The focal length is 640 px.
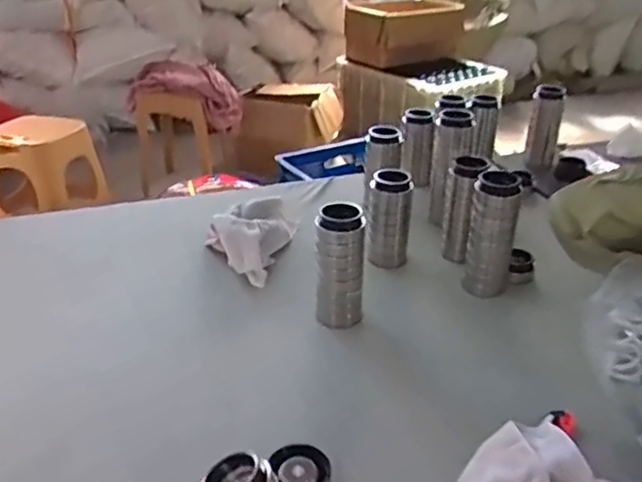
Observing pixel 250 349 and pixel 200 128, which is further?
pixel 200 128

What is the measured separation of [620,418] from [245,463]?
1.502ft

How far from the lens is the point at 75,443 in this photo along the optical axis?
32.20 inches

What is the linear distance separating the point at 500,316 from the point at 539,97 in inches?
24.89

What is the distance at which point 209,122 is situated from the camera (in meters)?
2.67

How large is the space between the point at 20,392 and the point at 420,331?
0.59 m

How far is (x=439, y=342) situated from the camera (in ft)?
3.39

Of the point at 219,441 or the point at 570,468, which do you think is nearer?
the point at 570,468

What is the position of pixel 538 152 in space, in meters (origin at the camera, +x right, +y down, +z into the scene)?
(0.473, -0.191, 1.403)

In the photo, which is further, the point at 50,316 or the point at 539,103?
the point at 539,103

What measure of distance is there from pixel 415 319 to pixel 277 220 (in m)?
0.29

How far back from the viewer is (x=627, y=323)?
0.90m

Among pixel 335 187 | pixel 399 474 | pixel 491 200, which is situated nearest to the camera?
pixel 399 474

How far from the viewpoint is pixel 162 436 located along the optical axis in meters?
0.82

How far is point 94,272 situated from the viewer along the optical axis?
84.7 cm

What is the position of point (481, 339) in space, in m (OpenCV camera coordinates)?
(0.247, 0.153, 0.984)

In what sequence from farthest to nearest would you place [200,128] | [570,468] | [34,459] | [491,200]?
1. [200,128]
2. [491,200]
3. [34,459]
4. [570,468]

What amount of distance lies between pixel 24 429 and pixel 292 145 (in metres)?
2.25

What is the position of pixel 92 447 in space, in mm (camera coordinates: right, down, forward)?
(-293, 264, 818)

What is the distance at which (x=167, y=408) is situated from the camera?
827mm

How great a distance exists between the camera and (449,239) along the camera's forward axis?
42.78 inches

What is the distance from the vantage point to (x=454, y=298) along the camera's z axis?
3.354ft

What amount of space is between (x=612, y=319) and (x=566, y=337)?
0.271 feet
